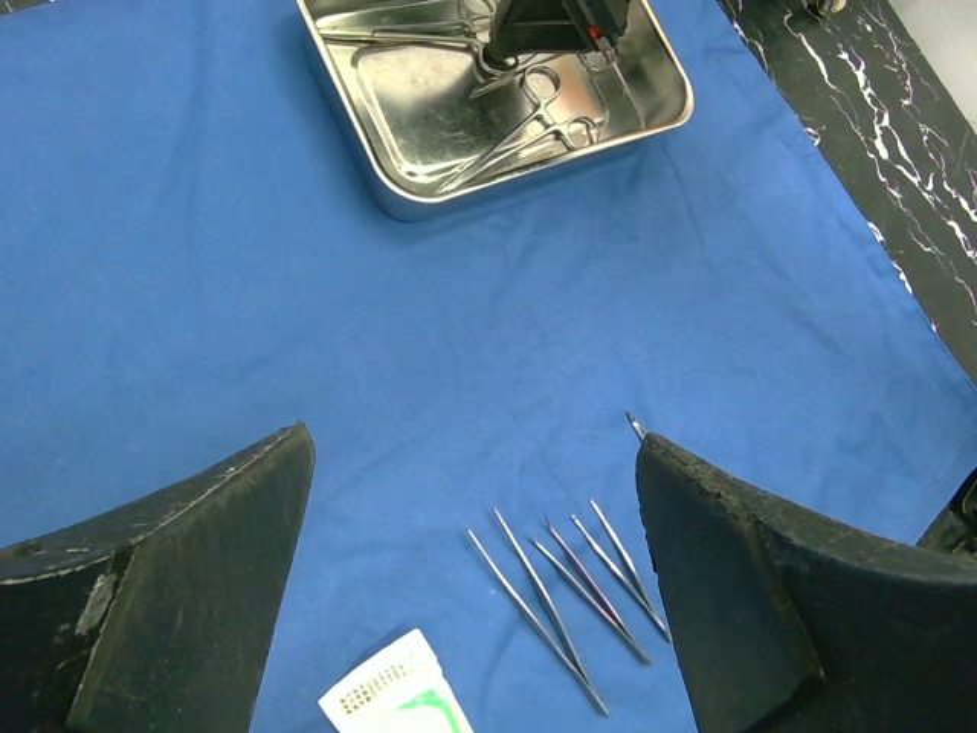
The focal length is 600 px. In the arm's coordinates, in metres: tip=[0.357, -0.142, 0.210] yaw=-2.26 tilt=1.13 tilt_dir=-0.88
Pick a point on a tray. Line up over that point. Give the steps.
Tray: at (419, 115)
Spot straight below the gripper: (346, 478)
Gap right in the picture ~ 0.033 m
Gap up in the picture ~ 0.228 m
Picture right, in the arm's axes = (cos(yaw), sin(yaw)) = (cos(-2.26), sin(-2.26)) = (-0.636, -0.772)
Picture up, in the arm's axes = (-sin(yaw), cos(yaw)) = (0.772, -0.636)
Move = gap right * picture right + gap up * picture up = 0.033 * (-0.636, -0.772) + 0.228 * (0.772, -0.636) = (0.155, -0.170) m
Target = tip + move = (0.357, -0.142) + (0.155, -0.170) = (0.512, -0.312) m
Distance to move = sqrt(0.155**2 + (-0.170)**2) = 0.230 m
Lined up before the move (within 0.02 m)? 0.230 >= 0.02, so no
